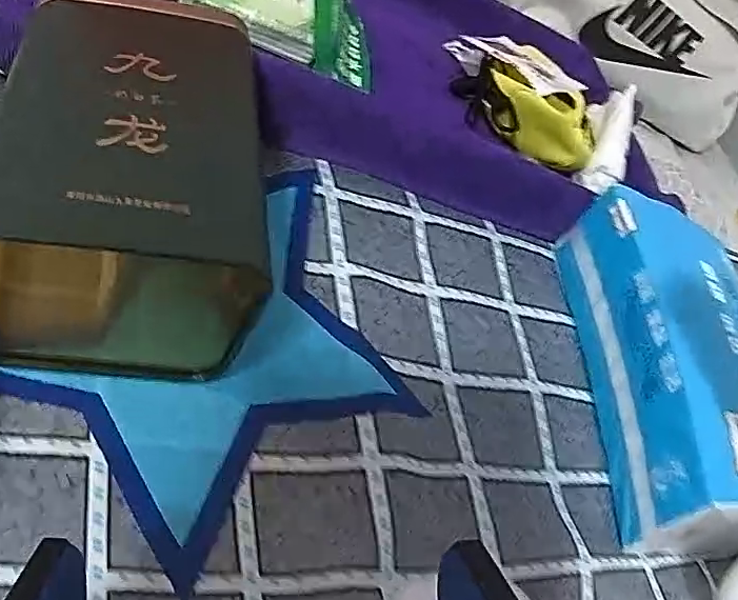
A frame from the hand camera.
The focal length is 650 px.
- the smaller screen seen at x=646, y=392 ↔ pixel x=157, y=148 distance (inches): Can't see any smaller screen
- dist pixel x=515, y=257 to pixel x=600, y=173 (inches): 3.5
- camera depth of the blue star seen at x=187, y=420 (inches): 7.4
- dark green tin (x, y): x=105, y=200
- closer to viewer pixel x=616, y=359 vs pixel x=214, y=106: pixel x=214, y=106
